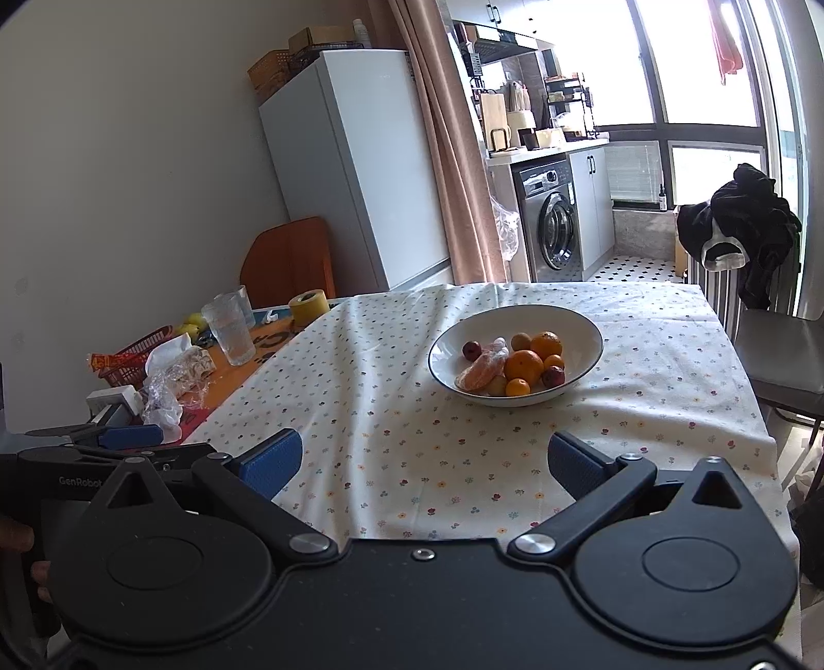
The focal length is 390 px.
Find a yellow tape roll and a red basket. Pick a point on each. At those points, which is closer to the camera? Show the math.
Yellow tape roll: at (307, 305), depth ≈ 77.0 cm
Red basket: at (130, 370), depth ≈ 68.5 cm
Depths: 68.5 < 77.0
Closer: red basket
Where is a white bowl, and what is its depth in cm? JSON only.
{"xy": [582, 340], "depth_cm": 44.0}
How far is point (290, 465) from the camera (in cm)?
12.1
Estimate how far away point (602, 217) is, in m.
2.476
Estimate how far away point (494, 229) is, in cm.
152.4
